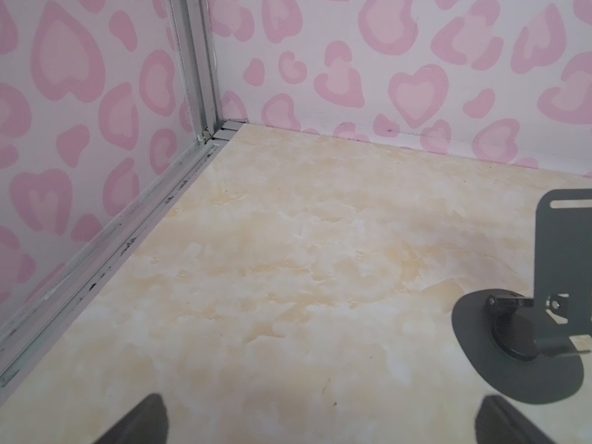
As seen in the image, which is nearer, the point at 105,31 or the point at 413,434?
the point at 413,434

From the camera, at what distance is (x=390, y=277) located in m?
0.265

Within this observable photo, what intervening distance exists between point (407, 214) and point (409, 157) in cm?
11.1

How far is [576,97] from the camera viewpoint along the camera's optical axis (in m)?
0.364

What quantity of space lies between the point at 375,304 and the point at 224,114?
37.9 centimetres

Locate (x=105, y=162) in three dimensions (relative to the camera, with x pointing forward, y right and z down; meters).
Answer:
(0.364, -0.198, -0.058)

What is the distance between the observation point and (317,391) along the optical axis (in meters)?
0.202

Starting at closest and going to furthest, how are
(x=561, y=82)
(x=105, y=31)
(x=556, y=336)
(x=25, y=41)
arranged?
(x=556, y=336) < (x=25, y=41) < (x=105, y=31) < (x=561, y=82)

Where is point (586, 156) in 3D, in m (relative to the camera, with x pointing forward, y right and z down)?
(0.396, 0.377, -0.079)

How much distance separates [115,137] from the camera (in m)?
0.371

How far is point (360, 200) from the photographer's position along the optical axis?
1.121ft

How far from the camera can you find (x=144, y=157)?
41.8 centimetres

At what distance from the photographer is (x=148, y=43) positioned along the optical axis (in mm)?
390

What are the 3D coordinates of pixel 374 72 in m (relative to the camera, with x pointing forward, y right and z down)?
(0.415, 0.102, -0.178)

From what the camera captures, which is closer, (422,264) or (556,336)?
(556,336)

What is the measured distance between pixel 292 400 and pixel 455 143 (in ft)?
1.255

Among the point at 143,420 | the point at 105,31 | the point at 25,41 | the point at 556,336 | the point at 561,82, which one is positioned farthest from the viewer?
the point at 561,82

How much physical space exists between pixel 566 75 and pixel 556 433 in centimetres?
36.2

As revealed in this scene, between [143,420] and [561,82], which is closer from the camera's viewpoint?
[143,420]

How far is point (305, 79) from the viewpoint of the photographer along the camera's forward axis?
44.6 centimetres

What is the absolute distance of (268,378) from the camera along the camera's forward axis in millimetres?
209

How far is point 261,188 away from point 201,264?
0.110 m

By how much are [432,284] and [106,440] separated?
23.9 cm
